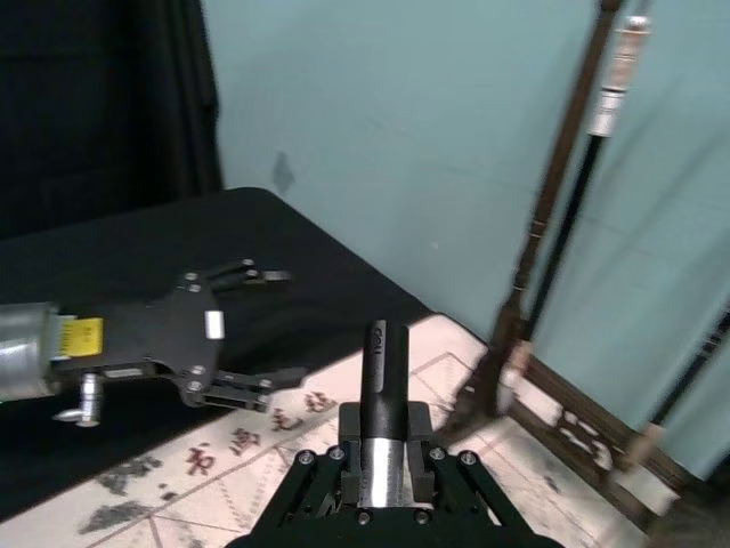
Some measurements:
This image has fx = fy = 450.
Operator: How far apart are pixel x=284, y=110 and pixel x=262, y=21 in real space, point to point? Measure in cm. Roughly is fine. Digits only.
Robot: 13
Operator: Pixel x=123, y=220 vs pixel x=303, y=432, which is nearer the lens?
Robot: pixel x=303, y=432
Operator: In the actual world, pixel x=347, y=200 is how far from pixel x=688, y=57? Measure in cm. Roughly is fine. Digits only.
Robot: 40
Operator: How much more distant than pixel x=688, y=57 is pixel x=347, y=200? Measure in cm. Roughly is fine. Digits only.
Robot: 33
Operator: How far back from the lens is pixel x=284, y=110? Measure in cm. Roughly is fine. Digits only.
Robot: 67
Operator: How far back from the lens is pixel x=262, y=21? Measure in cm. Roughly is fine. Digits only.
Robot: 65
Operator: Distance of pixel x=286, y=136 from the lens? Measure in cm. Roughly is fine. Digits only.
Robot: 69
